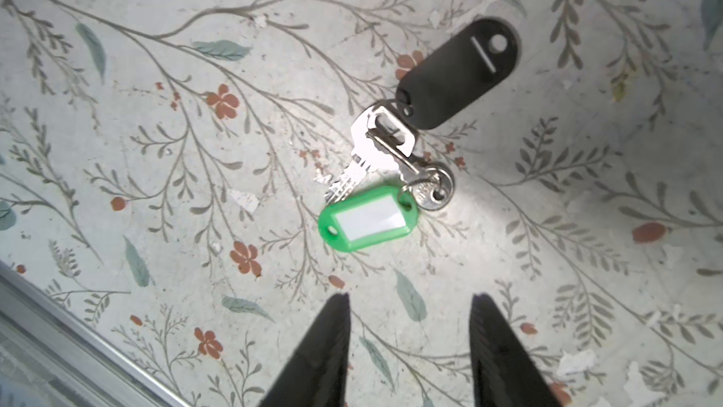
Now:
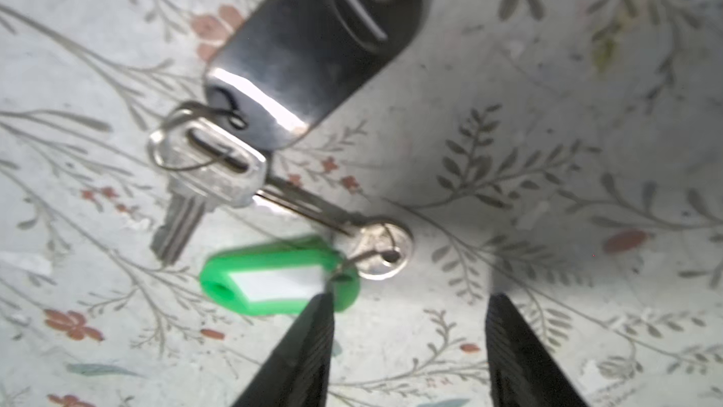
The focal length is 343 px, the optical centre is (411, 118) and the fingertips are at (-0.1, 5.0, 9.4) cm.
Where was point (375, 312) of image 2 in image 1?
[458, 277]
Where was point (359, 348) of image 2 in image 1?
[440, 315]
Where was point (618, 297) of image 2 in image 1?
[650, 290]
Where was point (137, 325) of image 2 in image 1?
[288, 264]
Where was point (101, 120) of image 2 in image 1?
[331, 107]
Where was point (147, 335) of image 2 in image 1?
[291, 275]
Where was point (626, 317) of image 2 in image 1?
[660, 313]
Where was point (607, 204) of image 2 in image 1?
[632, 197]
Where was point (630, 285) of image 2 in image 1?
[658, 277]
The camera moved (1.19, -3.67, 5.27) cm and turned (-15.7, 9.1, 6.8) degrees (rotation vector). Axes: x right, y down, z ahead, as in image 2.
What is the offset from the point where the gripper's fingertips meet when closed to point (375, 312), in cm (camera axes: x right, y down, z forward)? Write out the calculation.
Same point in image 1: (458, 277)
Lens distortion: small
Corrected for the turn = (458, 277) rotated by (15.7, -9.1, -6.8) degrees = (413, 169)
Parallax in y = 169 - 312 = -143 px
Pixels from centre = 169 - 118 = 51 px
Depth = (focal length * move down - pixels from centre * move ahead) / parallax = (343 * (-3.67) - 51 * 5.27) / (-143) = (-1258.81 - 268.77) / (-143) = -1527.58 / (-143) = 10.7 cm
Right of the camera ≈ -1.1 cm
Down from the camera ≈ 5.7 cm
Offset = (right, down, depth) - fingertips = (-1.1, 5.7, 10.7) - (-0.1, 5.0, 9.4) = (-1.0, 0.7, 1.3) cm
Between the fingers? maybe
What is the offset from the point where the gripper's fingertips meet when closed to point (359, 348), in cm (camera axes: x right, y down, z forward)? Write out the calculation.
Same point in image 1: (440, 315)
Lens distortion: small
Corrected for the turn = (440, 315) rotated by (15.7, -9.1, -6.8) degrees = (400, 203)
Parallax in y = 203 - 348 = -145 px
Pixels from centre = 203 - 118 = 85 px
Depth = (focal length * move down - pixels from centre * move ahead) / parallax = (343 * (-3.67) - 85 * 5.27) / (-145) = (-1258.81 - 447.95) / (-145) = -1706.76 / (-145) = 11.8 cm
Right of the camera ≈ -1.8 cm
Down from the camera ≈ 7.4 cm
Offset = (right, down, depth) - fingertips = (-1.8, 7.4, 11.8) - (-0.1, 5.0, 9.4) = (-1.7, 2.4, 2.4) cm
Between the fingers? no
